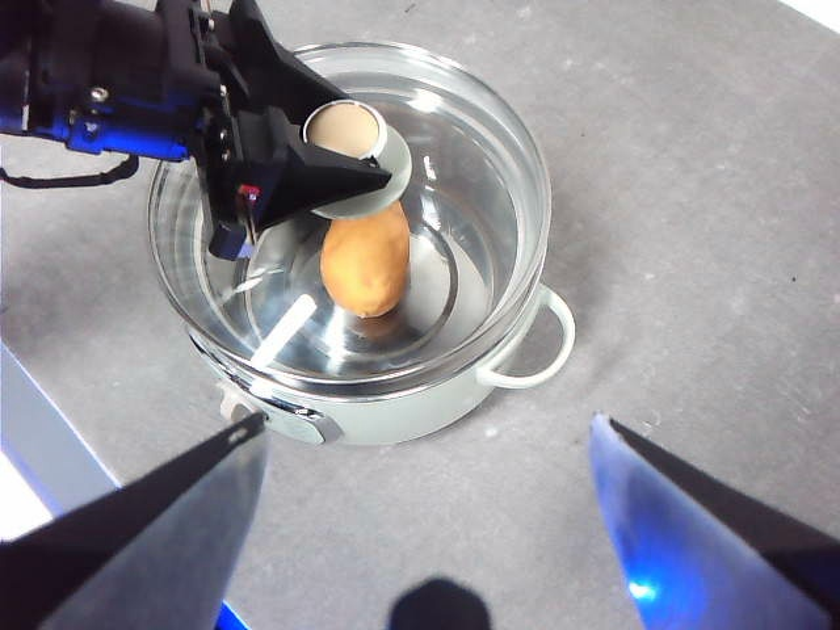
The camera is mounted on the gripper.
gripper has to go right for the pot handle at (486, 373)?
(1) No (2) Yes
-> (2) Yes
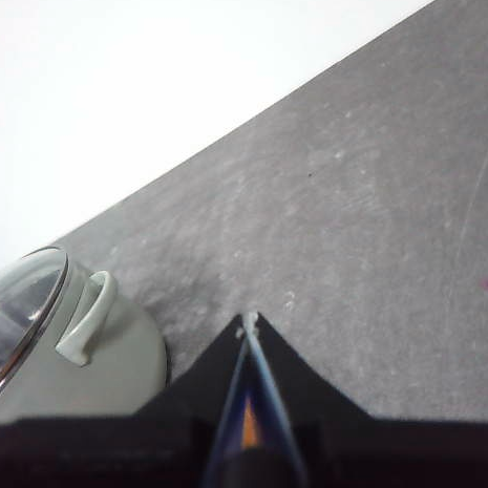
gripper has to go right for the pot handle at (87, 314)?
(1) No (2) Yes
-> (1) No
